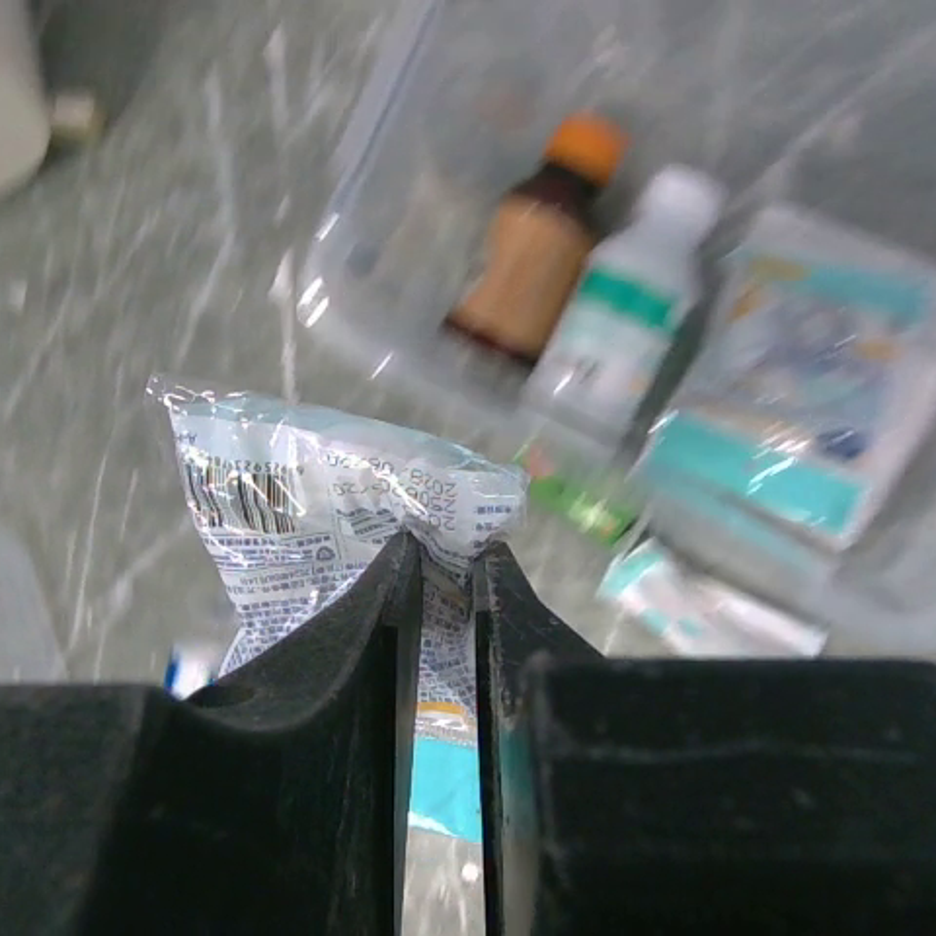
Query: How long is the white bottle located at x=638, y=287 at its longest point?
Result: 10.5 cm.
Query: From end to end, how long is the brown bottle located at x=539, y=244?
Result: 9.8 cm.
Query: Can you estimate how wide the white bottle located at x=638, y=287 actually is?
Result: 4.1 cm.
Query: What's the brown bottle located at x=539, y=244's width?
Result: 3.9 cm.
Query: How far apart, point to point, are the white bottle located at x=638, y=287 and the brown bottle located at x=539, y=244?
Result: 4.3 cm.
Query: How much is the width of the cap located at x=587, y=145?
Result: 2.8 cm.
